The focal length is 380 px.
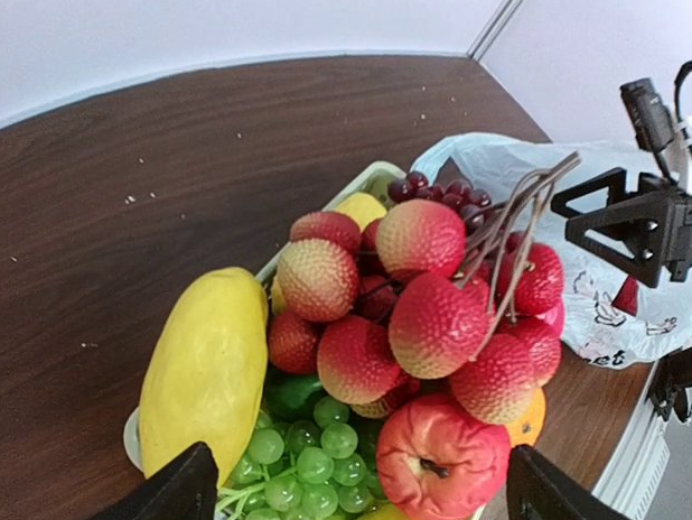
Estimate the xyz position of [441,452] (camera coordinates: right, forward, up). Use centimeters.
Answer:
(4.1, 14.3, -8.2)

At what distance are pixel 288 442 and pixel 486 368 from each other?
0.112 metres

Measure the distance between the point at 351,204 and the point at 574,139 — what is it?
67.3 centimetres

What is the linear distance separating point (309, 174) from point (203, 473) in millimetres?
346

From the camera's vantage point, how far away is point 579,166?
0.309 m

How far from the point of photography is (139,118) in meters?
0.359

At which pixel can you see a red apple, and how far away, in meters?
(442, 455), 0.142 meters

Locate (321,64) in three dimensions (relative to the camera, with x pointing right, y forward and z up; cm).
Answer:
(-3.8, 51.4, 29.3)

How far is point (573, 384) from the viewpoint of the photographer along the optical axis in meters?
0.387

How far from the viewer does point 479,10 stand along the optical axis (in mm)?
649

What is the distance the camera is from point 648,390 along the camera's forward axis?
17.15 inches

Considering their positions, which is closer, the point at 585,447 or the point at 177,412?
the point at 177,412

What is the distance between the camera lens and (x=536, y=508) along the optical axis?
0.225ft

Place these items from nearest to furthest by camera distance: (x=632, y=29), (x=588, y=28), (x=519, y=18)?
(x=632, y=29), (x=588, y=28), (x=519, y=18)

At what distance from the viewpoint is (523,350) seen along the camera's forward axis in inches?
5.66

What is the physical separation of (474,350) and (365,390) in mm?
50

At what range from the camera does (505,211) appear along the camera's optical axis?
16.2 cm

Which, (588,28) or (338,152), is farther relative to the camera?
(588,28)

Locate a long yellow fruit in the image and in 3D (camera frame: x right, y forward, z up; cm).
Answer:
(205, 368), at (-5.9, 14.7, -4.5)
